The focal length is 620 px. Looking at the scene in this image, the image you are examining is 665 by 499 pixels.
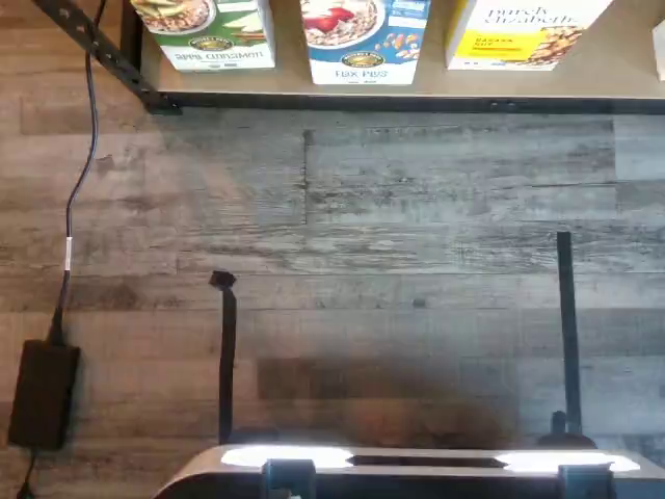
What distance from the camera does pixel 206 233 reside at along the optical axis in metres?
0.87

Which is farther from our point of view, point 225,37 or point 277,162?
point 277,162

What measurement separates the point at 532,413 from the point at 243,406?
0.39 meters

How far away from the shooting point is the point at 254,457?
55.5 cm

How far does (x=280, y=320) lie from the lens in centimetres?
85.9

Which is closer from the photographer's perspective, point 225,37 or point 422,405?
point 225,37

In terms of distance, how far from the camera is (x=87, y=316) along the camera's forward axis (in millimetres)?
869

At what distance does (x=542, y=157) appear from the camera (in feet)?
2.82

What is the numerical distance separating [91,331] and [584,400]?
0.67 m

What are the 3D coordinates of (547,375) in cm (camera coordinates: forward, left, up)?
(84.0, -27.5, -15.3)

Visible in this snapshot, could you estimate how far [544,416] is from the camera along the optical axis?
0.84 m

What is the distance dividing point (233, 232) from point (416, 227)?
25.3cm

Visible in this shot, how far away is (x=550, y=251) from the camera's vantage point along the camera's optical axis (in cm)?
84.9

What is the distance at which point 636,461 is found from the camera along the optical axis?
22.28 inches

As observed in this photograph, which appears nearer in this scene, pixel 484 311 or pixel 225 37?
pixel 225 37

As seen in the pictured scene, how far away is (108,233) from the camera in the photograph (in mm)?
874

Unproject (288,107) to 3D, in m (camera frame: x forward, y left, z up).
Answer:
(0.862, 0.073, 0.211)

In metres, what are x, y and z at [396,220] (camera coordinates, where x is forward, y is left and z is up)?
(0.859, -0.076, 0.055)

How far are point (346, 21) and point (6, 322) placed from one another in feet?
2.03

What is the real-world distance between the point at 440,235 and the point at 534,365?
0.703ft

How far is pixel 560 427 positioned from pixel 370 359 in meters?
0.27
